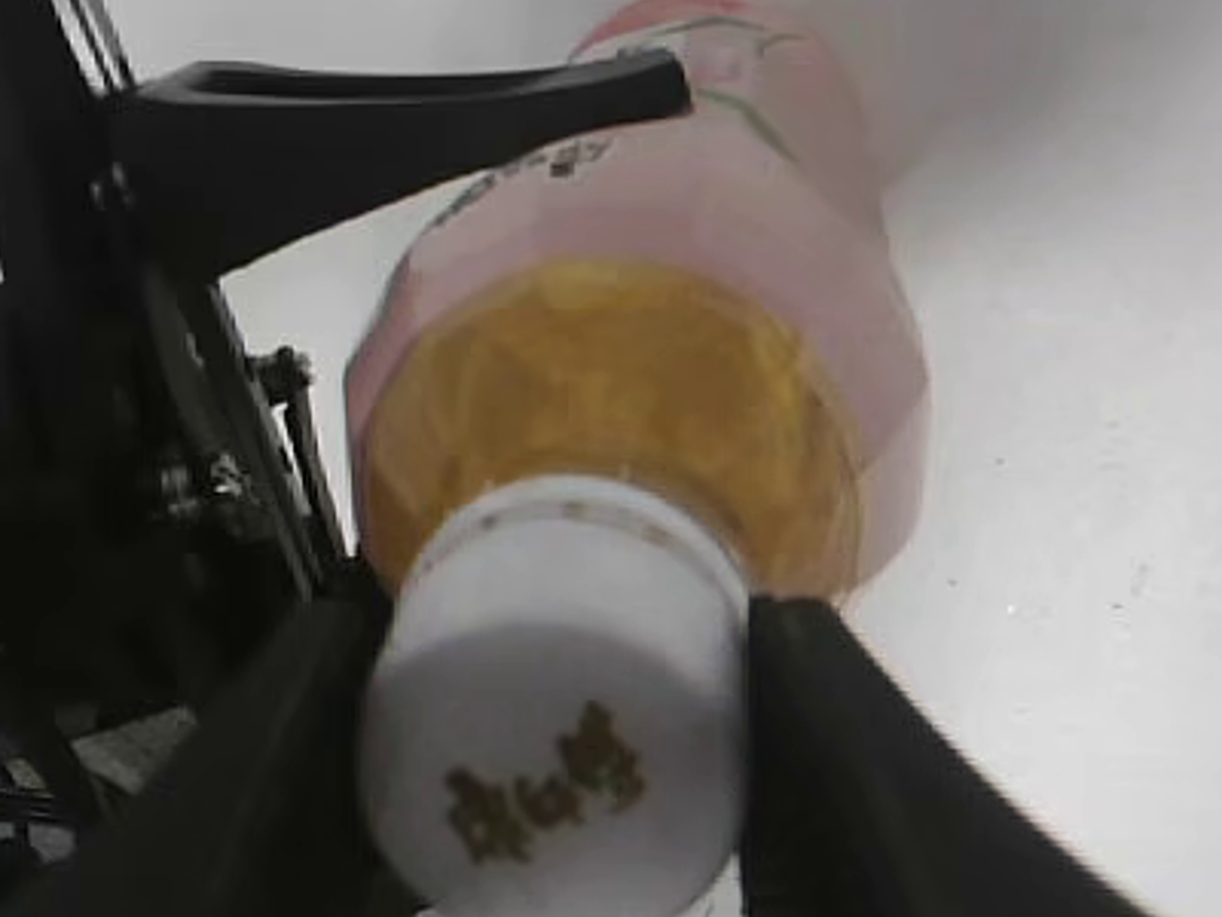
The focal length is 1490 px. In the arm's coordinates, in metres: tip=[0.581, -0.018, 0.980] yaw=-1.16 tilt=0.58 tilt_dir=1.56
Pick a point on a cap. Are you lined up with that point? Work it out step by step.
Cap: pixel (557, 710)
Where the gripper would land: (561, 714)
Offset right in the image ≈ 0.006 m
Offset up in the image ≈ 0.005 m
Image right, in the arm's axes = (cos(yaw), sin(yaw)) = (cos(-1.16), sin(-1.16)) = (0.399, -0.917)
Image up, in the arm's axes = (-sin(yaw), cos(yaw)) = (0.917, 0.399)
Move = offset right × image right + offset up × image up = 0.006 × (0.399, -0.917) + 0.005 × (0.917, 0.399) = (0.007, -0.004) m
Target = tip + move = (0.581, -0.018) + (0.007, -0.004) = (0.588, -0.022) m
Distance to move = √(0.007² + (-0.004)²) = 0.008 m
Lined up (within 0.02 m)? 0.008 < 0.02, so yes
